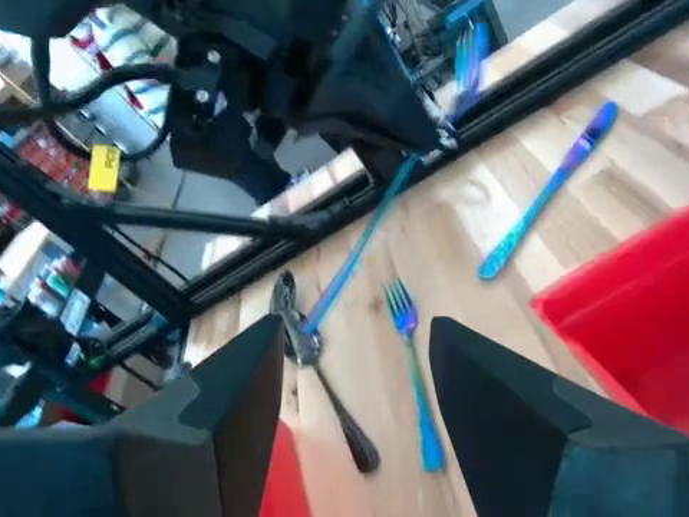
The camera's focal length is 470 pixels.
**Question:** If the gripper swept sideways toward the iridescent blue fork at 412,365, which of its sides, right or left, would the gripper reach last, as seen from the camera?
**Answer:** Right.

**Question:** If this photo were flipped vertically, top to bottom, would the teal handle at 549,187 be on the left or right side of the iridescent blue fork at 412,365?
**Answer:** Right.

